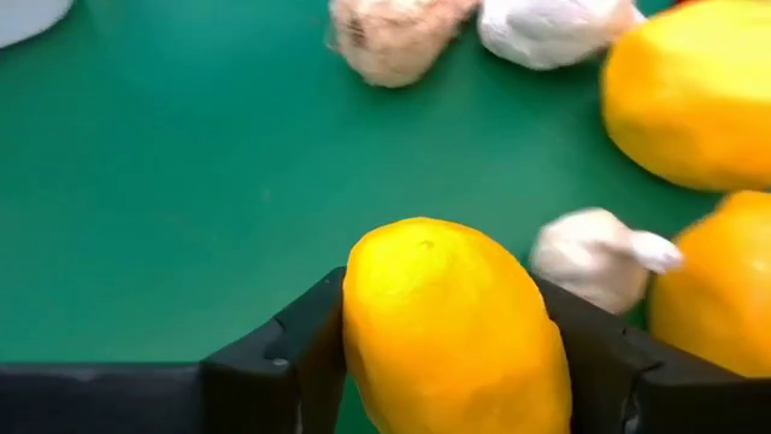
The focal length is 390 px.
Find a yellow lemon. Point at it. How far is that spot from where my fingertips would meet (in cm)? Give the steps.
Where the fingertips would meet: at (425, 289), depth: about 11.0 cm
Yellow lemon: at (455, 361), depth: about 7.0 cm
Forward = object depth - fingertip depth = 7.0 - 11.0 = -4.0 cm
Right of the fingertips: about 0.2 cm
Down from the fingertips: about 0.6 cm
Straight-line distance = sqrt(forward^2 + right^2 + down^2) = sqrt((-4.0)^2 + 0.2^2 + 0.6^2) = 4.0 cm
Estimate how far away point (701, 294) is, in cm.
9.6
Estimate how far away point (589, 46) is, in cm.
13.0
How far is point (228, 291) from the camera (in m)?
0.12
